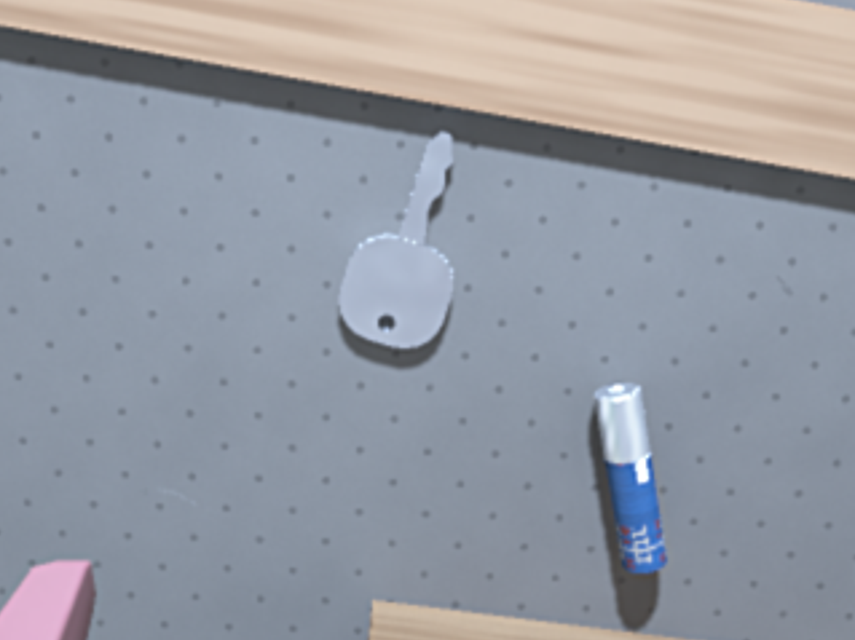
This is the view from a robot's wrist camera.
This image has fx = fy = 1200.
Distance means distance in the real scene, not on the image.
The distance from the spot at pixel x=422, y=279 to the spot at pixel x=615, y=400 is 0.050 m.
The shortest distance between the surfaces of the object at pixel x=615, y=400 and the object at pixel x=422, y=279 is 0.038 m.
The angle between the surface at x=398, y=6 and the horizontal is 0 deg.
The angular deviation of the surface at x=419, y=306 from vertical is 90 deg.
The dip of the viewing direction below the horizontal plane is 75 deg.
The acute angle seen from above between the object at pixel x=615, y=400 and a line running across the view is 79 deg.
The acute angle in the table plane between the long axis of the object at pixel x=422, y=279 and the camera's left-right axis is 72 deg.
